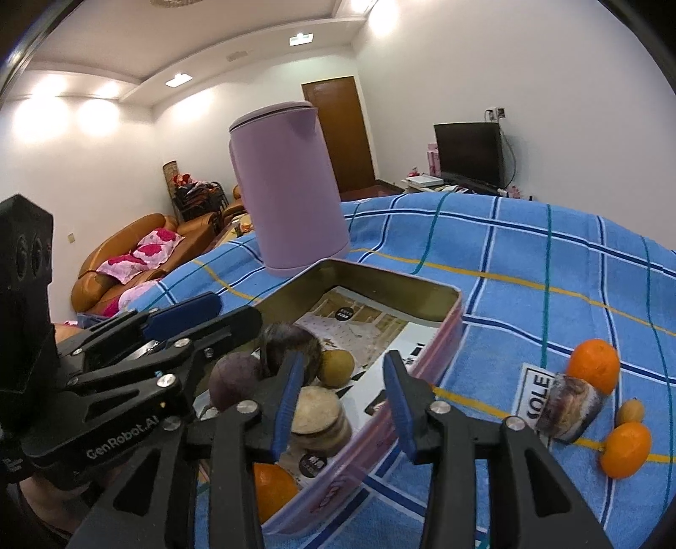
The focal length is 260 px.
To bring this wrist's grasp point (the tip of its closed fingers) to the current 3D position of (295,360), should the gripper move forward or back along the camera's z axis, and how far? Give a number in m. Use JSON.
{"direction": "back", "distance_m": 0.022}

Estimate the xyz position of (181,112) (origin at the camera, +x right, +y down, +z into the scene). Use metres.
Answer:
(-2.702, -3.030, 2.977)

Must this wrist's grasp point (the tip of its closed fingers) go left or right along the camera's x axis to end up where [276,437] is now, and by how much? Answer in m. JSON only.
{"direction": "left", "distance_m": 0.021}

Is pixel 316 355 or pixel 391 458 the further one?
pixel 316 355

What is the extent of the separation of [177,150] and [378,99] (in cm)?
336.5

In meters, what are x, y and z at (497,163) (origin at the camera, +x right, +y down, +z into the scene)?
(0.990, -0.808, 1.277)

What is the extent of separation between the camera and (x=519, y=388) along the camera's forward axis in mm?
141

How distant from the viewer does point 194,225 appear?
2.937 meters

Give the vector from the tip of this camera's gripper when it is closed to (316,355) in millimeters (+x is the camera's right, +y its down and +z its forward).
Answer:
(-18, 7, 41)

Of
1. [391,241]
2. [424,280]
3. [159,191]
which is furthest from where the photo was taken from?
[159,191]

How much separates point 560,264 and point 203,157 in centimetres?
469.6

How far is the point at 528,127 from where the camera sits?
3.269 ft

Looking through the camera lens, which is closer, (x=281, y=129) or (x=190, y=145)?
(x=281, y=129)

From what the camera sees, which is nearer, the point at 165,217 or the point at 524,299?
the point at 524,299

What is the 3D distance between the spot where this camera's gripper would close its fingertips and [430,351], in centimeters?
5.2

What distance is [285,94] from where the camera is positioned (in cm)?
326.8

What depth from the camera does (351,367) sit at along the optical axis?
7.36 inches

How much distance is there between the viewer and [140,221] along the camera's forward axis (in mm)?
2328

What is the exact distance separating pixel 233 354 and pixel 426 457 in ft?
0.473

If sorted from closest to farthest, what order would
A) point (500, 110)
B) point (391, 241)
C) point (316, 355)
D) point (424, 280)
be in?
point (316, 355)
point (424, 280)
point (391, 241)
point (500, 110)

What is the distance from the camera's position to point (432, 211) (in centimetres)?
33.2

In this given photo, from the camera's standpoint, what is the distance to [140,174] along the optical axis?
8.929 ft

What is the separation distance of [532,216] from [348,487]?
0.340m

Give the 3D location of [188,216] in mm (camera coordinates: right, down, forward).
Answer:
(-2385, -1160, 3443)

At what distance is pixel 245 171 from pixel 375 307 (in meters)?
0.238

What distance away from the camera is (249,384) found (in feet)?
0.489

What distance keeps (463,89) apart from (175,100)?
4.382 meters
